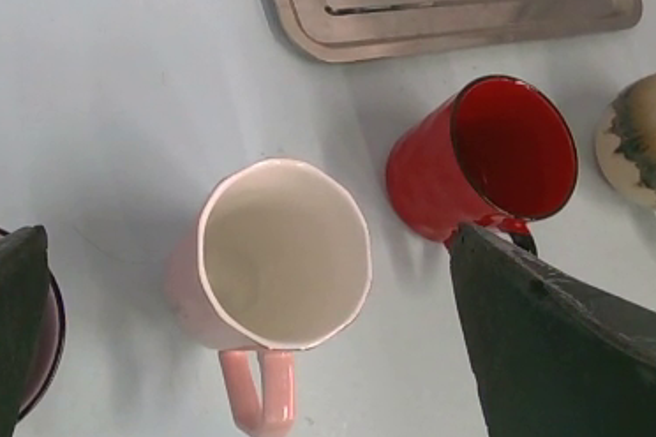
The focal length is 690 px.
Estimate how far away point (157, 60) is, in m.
0.43
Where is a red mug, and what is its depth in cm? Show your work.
Pixel: (489, 159)
Endpoints: (439, 240), (533, 89)
Apparent size = √((533 − 439)² + (240 − 89)²) = 178 px
Real size ≈ 10.9 cm
Depth = focal length × real size ÷ apparent size = 690 × 10.9 ÷ 178 = 42.3 cm
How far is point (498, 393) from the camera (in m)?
0.12
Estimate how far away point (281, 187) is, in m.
0.33
